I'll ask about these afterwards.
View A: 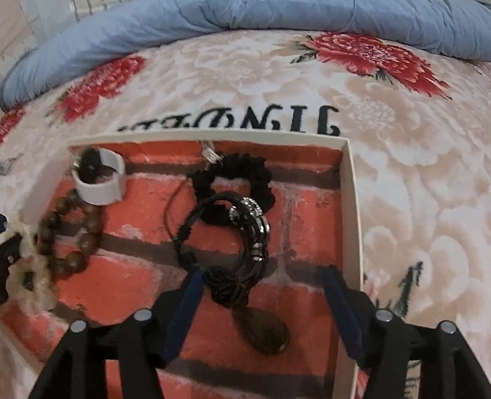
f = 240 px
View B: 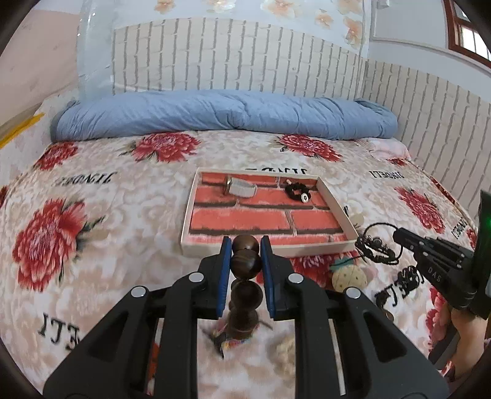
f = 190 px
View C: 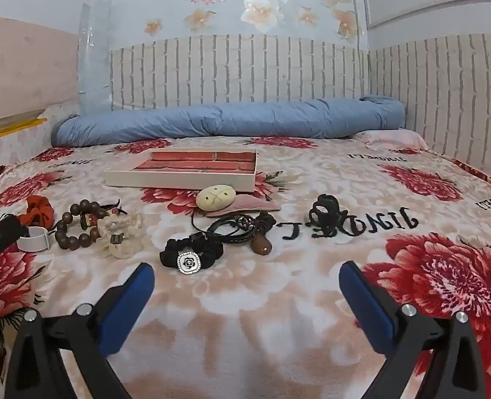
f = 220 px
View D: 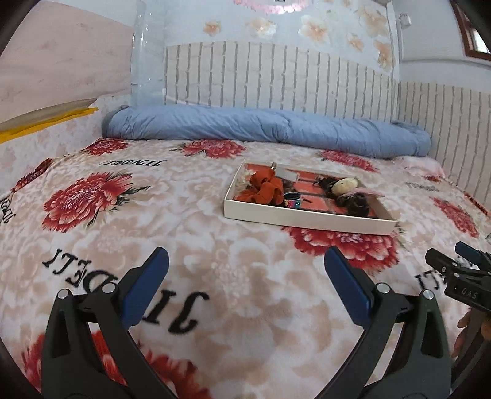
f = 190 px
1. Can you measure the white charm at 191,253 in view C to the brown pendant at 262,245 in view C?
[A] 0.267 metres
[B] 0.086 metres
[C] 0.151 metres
B
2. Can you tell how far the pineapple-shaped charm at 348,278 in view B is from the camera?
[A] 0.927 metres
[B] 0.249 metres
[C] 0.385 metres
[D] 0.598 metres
B
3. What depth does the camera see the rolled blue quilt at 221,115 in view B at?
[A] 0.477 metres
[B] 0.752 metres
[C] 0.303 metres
B
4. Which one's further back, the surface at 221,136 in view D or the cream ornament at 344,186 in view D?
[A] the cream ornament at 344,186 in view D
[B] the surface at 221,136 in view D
B
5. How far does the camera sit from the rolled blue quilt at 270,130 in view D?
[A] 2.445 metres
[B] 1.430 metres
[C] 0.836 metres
C
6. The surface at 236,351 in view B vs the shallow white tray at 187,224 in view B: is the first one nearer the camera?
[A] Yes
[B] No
A
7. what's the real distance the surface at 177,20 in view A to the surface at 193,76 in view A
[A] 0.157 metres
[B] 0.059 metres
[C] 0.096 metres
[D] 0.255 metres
D
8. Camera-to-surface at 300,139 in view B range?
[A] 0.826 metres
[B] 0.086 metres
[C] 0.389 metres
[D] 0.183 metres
A
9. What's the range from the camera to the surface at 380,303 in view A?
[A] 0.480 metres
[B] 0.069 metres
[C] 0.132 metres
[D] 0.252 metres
C
